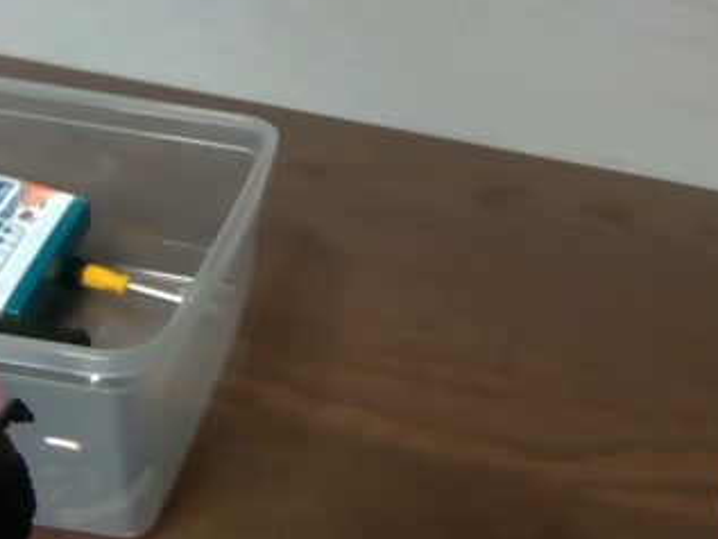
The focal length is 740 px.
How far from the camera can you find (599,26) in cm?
53.7

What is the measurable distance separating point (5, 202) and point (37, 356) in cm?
16.5

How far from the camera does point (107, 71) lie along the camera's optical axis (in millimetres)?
641

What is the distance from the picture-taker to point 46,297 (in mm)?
355

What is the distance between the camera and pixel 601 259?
19.12 inches

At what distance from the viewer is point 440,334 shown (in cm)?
39.9

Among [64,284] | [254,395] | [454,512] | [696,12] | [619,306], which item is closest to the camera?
[454,512]

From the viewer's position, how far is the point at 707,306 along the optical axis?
45.3 cm

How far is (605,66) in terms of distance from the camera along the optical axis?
555mm

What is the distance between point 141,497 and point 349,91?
41.8 cm

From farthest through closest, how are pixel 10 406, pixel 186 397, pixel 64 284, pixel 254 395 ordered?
pixel 64 284 > pixel 254 395 > pixel 186 397 > pixel 10 406

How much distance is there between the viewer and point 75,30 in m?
0.623

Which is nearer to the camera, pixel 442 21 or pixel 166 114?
pixel 166 114

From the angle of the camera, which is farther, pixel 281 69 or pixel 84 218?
pixel 281 69

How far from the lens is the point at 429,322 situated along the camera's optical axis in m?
0.408

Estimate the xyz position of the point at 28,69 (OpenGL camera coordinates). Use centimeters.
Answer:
(-28.9, 17.5, -63.5)

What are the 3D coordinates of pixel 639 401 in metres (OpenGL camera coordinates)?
(0.142, -0.067, -0.372)

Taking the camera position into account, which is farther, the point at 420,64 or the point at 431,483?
the point at 420,64

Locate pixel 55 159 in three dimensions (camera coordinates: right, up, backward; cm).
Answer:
(-15.3, 5.6, -37.0)

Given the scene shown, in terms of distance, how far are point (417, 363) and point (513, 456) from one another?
0.069 metres

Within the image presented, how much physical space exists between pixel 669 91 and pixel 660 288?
0.183 metres

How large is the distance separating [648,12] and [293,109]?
0.962 ft

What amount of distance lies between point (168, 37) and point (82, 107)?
28.2 centimetres
